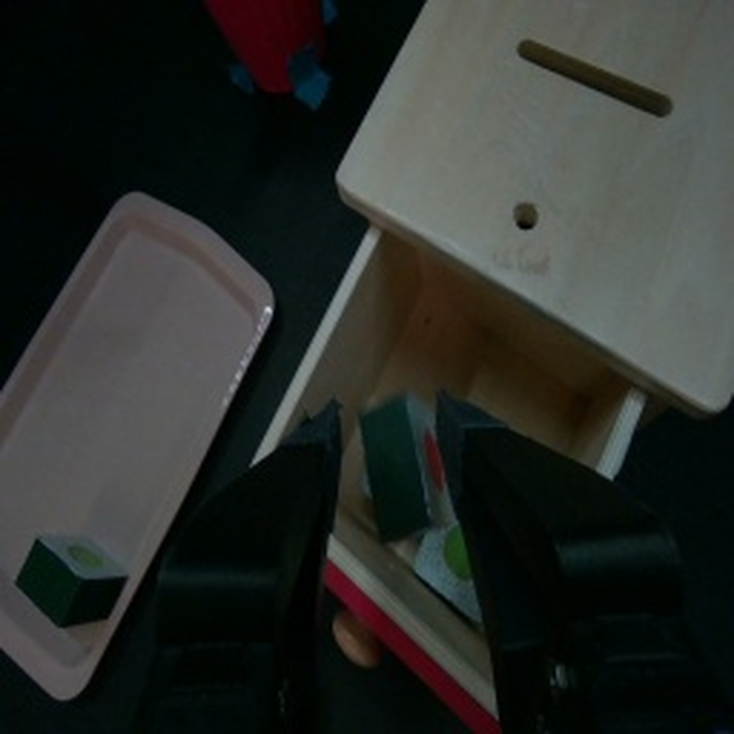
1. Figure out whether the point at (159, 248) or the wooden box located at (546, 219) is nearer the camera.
the wooden box located at (546, 219)
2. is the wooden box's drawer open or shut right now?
The drawer is open.
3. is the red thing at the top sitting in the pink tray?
No, it's outside the tray.
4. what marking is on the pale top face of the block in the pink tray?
a green circle
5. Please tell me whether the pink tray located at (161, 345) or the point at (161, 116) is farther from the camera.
the point at (161, 116)
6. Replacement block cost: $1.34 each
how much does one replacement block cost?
One replacement block costs $1.34.
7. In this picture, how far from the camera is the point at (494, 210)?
162 mm
